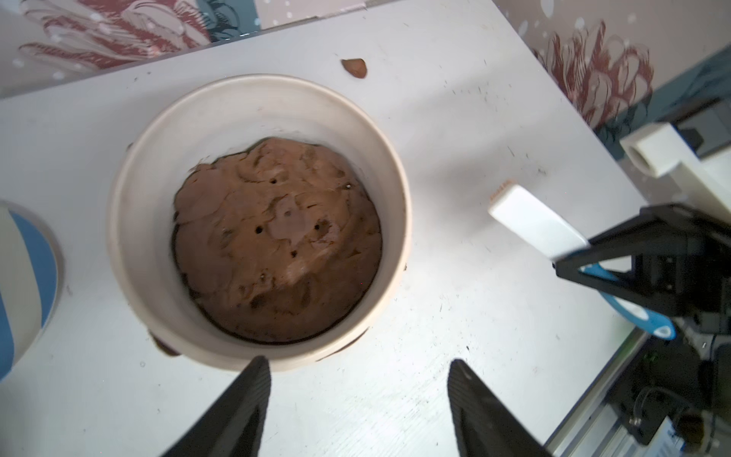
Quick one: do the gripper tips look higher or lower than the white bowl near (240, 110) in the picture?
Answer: The gripper tips are lower in the picture.
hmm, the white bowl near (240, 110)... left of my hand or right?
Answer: Left, as far as I can tell.
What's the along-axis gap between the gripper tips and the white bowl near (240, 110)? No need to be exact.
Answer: That'd be 19 cm.
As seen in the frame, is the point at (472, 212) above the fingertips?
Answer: Yes.
